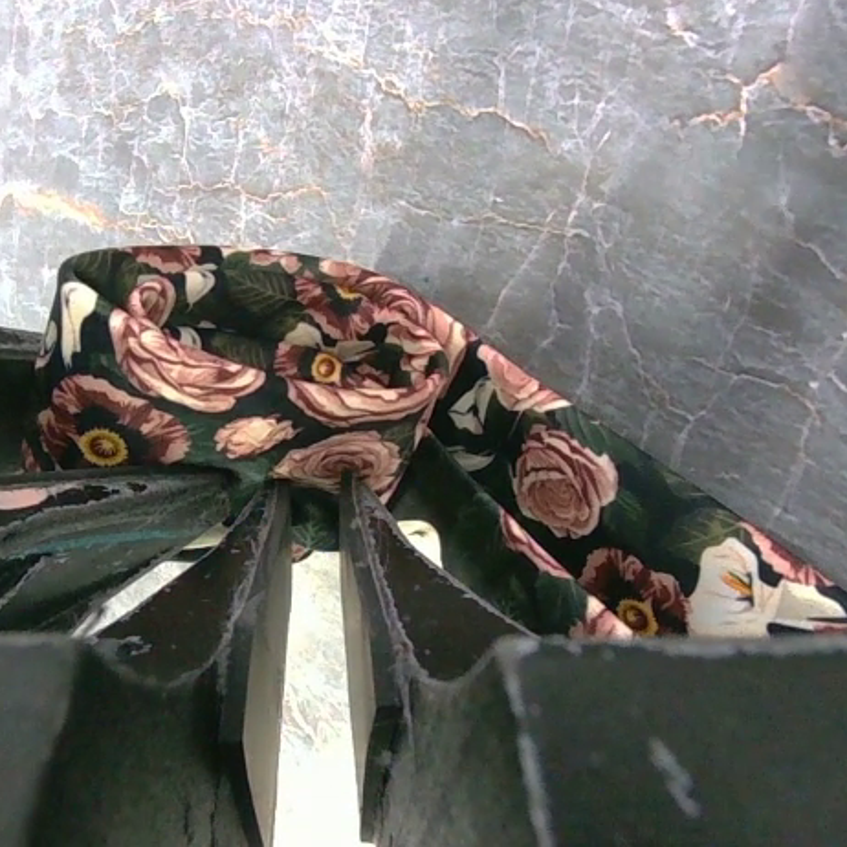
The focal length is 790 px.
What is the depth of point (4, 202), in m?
0.301
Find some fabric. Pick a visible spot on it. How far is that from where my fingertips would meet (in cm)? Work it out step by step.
Where the fingertips would meet: pixel (313, 499), depth ≈ 15.0 cm
Fabric: pixel (382, 402), depth ≈ 13.1 cm
Forward = object depth − fingertip depth = 13.1 − 15.0 = -1.9 cm
Right of the fingertips ≈ 1.1 cm
Down from the fingertips ≈ -1.8 cm
Total distance = √(forward² + right² + down²) = √((-1.9)² + 1.1² + (-1.8)²) = 2.8 cm
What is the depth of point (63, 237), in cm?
26.8
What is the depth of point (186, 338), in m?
0.136
